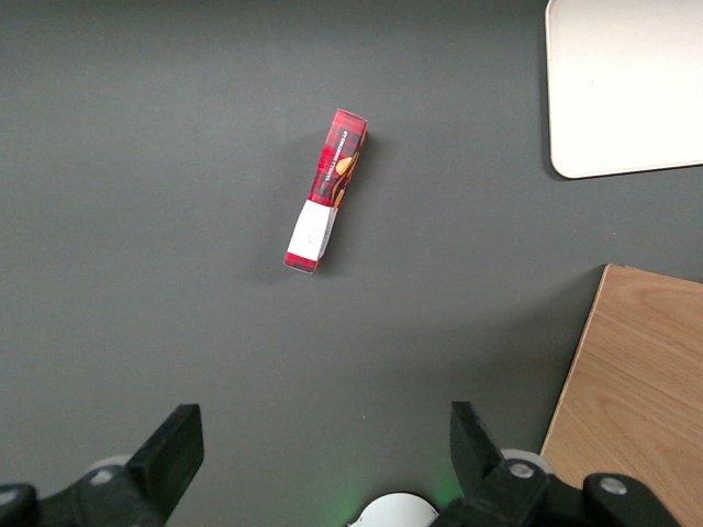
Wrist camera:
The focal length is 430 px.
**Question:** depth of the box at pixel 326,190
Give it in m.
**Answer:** about 0.55 m

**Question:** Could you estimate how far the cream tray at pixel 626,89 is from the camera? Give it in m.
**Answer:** about 0.62 m

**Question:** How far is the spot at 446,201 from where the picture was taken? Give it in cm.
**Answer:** about 65 cm

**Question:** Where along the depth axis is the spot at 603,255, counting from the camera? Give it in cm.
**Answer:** about 66 cm

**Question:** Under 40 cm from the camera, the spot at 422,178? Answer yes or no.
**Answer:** no

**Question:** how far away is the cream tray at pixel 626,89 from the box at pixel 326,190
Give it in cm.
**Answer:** about 47 cm

